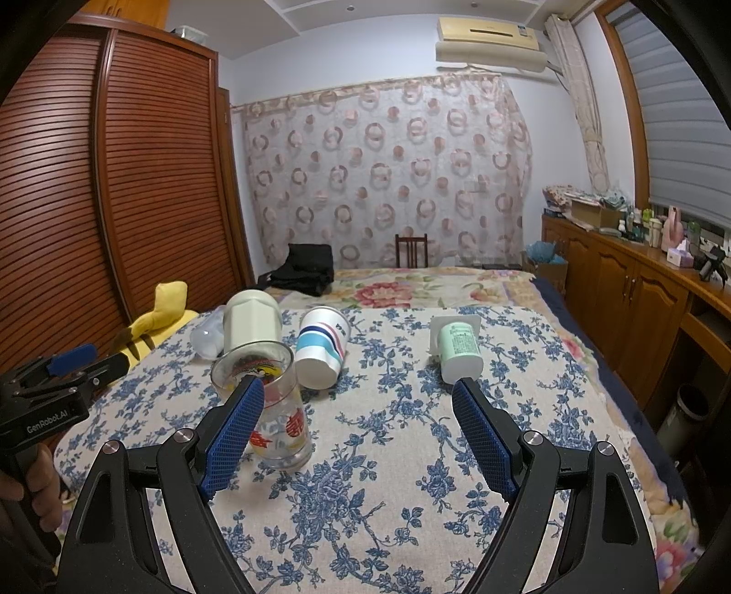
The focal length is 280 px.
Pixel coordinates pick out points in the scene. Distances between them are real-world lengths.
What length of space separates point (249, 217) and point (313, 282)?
131.5 cm

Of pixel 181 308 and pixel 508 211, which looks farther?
pixel 508 211

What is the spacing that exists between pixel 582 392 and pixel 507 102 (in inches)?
86.94

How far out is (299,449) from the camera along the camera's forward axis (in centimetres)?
20.8

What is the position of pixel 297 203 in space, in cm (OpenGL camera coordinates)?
(-49.1, 80.3, -213.8)

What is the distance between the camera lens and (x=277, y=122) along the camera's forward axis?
187.5 cm

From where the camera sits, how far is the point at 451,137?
172.2cm

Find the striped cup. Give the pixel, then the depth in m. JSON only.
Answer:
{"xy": [322, 350], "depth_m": 0.300}

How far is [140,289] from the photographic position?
78.7cm

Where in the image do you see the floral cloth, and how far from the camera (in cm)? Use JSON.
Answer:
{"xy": [389, 480], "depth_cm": 19.6}

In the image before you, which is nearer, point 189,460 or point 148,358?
point 189,460

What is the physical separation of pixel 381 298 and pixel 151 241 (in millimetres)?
985

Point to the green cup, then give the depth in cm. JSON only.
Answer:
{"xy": [459, 350], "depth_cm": 27.6}

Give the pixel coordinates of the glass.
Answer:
(270, 407)

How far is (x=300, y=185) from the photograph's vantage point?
81.73 inches

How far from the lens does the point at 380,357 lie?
0.361 metres

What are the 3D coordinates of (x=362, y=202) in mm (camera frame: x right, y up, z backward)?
(31, 769, -2061)

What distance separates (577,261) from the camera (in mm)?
1354

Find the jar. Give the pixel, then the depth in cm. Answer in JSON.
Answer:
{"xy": [252, 322], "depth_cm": 32.4}

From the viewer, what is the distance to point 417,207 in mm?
2002

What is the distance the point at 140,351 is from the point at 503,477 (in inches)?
32.87

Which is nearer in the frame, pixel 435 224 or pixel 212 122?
pixel 212 122
